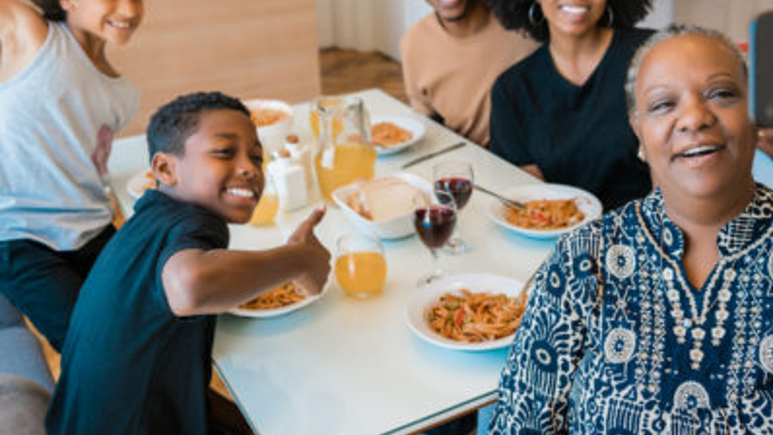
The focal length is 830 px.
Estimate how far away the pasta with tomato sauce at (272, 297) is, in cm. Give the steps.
Endpoints: (240, 308), (297, 288)
Actual size ≈ 11.0 cm
Apparent size = √((297 - 240)² + (308 - 288)²) = 60 px
Distance = focal length × actual size / apparent size = 830 × 11.0 / 60 = 152.2 cm
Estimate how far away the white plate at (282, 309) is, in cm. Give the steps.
Endpoints: (229, 314), (332, 279)
Actual size ≈ 19.0 cm
Apparent size = √((332 - 229)² + (314 - 279)²) = 109 px
Distance = focal length × actual size / apparent size = 830 × 19.0 / 109 = 144.7 cm
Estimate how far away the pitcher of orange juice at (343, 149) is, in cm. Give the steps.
Endpoints: (316, 103), (331, 199)
Actual size ≈ 22.6 cm
Apparent size = √((331 - 316)² + (199 - 103)²) = 97 px
Distance = focal length × actual size / apparent size = 830 × 22.6 / 97 = 193.4 cm
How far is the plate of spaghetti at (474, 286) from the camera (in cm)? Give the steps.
Endpoints: (411, 296), (520, 296)
Actual size ≈ 18.8 cm
Apparent size = 520 - 411 = 109 px
Distance = focal length × actual size / apparent size = 830 × 18.8 / 109 = 143.2 cm
